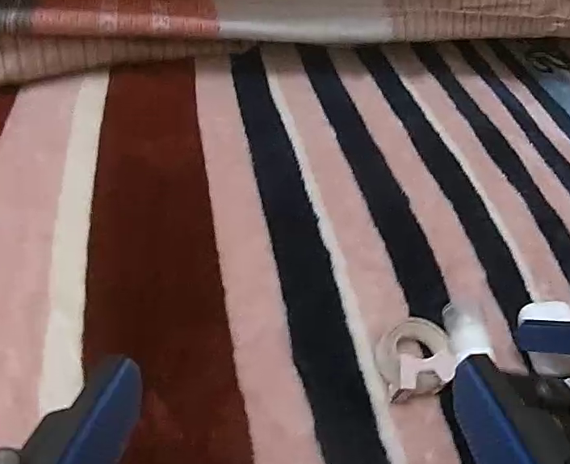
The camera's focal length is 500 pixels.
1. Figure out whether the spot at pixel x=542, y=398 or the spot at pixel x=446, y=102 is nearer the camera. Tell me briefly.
Going with the spot at pixel x=542, y=398.
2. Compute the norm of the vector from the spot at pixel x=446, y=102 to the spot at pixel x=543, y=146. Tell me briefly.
Around 10.6 centimetres.
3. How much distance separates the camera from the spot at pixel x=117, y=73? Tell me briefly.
Its depth is about 38.4 centimetres.
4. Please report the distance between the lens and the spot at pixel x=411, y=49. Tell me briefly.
Looks like 51.5 centimetres.
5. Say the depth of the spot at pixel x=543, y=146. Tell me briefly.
It's roughly 43.0 centimetres from the lens.
